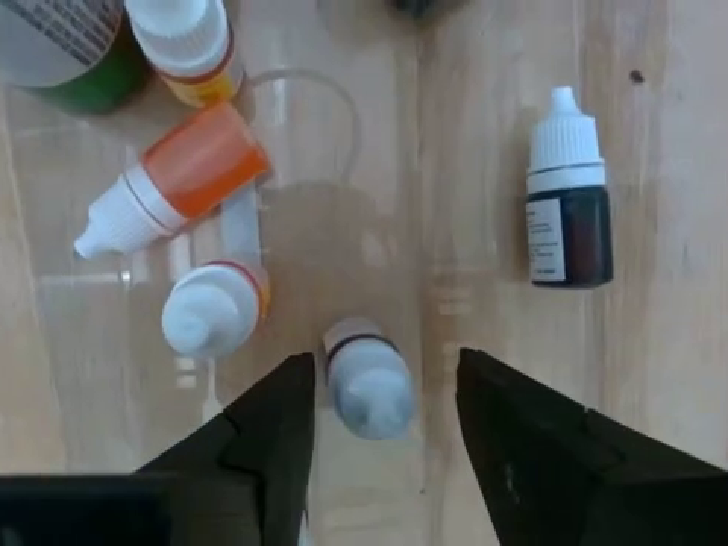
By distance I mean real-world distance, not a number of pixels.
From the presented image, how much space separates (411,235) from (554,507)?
0.246 ft

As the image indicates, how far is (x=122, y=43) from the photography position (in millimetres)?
100

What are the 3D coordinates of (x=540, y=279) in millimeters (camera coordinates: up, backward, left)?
(-2, -122, -43)

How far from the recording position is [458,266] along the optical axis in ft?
0.431

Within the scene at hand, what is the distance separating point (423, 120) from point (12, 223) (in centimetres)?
10.6

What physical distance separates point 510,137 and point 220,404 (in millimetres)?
103

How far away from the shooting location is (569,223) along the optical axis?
11.5 centimetres

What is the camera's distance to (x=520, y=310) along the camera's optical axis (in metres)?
0.135

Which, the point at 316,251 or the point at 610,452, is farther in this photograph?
the point at 316,251

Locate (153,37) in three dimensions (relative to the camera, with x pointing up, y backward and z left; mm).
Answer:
(41, -83, 37)

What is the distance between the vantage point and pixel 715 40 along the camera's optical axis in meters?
0.134

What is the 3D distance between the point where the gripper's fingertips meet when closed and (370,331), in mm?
10

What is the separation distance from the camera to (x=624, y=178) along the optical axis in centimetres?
13.5

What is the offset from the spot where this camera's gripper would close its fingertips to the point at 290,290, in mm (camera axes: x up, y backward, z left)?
(16, -17, 23)

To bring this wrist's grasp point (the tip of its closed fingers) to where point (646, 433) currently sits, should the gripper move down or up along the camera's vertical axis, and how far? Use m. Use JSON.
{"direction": "down", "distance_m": 0.025}

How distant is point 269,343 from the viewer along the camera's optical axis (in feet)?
0.417

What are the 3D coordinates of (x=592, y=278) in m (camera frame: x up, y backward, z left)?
(-0.001, -0.116, -0.052)

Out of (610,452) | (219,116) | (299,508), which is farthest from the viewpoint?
(219,116)

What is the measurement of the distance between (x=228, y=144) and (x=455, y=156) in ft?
0.189

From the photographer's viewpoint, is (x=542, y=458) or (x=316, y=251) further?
(x=316, y=251)

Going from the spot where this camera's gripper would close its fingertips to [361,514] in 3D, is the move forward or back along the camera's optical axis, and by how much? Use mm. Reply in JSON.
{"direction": "forward", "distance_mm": 25}

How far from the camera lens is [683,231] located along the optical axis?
0.138 meters

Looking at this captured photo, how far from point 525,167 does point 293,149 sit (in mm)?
61

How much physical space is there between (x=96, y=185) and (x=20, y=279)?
0.101 feet

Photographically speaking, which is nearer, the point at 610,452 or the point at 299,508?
the point at 610,452

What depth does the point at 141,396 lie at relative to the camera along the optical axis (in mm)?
124

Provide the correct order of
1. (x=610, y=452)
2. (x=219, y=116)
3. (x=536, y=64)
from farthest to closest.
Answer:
(x=536, y=64), (x=219, y=116), (x=610, y=452)
